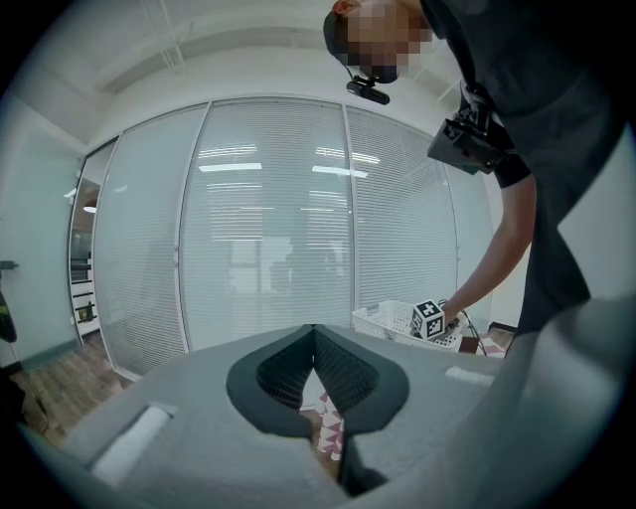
Along the viewing direction, how far away is the surface at [266, 288], in cm?
84.1 centimeters.

Along the viewing direction, how far away is the surface at [434, 232], in cm?
108.5 centimeters.

Along the viewing direction, how far away is the surface at [332, 179], in cm?
93.9 centimeters.

